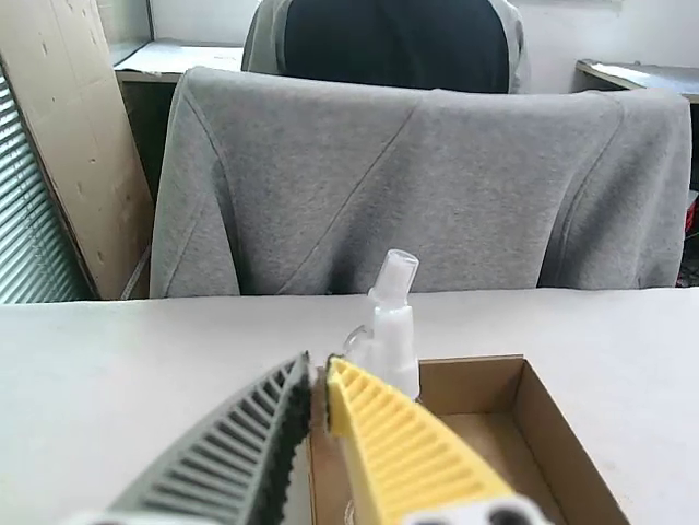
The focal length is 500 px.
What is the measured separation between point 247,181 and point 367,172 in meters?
0.11

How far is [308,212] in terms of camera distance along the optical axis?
0.45m

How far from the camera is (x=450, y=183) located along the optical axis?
452 millimetres

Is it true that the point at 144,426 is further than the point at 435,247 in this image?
No

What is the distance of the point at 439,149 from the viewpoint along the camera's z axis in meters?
0.43

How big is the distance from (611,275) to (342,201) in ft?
0.92

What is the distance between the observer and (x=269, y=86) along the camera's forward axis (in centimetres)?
39.4

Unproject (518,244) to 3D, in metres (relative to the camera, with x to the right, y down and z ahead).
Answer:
(0.176, -0.013, 0.492)

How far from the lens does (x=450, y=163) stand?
441 mm

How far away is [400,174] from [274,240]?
131 mm

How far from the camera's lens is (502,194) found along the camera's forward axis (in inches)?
18.27

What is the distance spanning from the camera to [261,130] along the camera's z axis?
0.41 m

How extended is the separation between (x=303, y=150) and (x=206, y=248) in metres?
0.12

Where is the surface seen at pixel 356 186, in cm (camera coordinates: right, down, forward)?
(1.5, -6.4, 44.7)

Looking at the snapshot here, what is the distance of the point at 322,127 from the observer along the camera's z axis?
414 mm

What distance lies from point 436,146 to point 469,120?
3.4 centimetres

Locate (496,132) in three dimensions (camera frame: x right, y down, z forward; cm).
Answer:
(13.5, -10.8, 43.1)

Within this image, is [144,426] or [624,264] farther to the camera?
[624,264]

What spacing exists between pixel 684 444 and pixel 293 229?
34.3 cm

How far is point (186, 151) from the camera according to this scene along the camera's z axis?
0.41 metres
